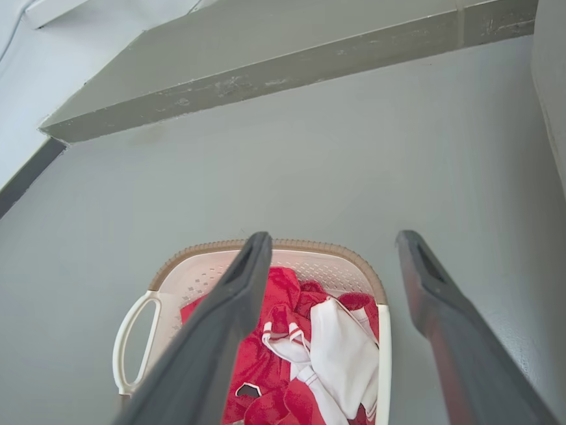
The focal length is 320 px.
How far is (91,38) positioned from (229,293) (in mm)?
954

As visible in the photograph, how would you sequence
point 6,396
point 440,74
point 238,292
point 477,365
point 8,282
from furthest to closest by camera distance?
point 8,282 > point 6,396 > point 440,74 > point 238,292 > point 477,365

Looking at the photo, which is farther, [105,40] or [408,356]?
[105,40]

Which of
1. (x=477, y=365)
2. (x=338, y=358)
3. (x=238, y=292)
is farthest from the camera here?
(x=338, y=358)

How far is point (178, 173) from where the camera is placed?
66.8cm

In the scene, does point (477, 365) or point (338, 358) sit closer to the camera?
point (477, 365)

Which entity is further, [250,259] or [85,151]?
[85,151]

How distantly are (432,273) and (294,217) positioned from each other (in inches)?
16.31

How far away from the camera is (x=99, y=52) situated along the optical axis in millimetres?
832

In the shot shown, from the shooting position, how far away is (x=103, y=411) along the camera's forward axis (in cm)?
51.9

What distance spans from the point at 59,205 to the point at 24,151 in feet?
0.667

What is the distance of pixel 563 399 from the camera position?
0.264 metres

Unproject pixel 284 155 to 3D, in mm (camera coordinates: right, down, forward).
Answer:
(5, -98, 558)

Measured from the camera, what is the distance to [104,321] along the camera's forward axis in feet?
1.958

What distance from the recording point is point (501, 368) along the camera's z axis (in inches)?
2.21

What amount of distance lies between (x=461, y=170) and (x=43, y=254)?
2.856ft

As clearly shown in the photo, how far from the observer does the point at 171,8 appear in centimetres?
81.1

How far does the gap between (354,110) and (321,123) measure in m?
0.059

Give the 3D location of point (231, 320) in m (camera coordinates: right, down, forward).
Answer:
(-0.012, 0.026, 0.078)

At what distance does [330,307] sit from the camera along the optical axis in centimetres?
34.4

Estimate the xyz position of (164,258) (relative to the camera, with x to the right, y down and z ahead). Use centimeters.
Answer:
(-20.7, 8.1, 58.9)

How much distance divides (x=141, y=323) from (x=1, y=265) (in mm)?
532

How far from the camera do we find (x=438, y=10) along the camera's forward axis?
442mm
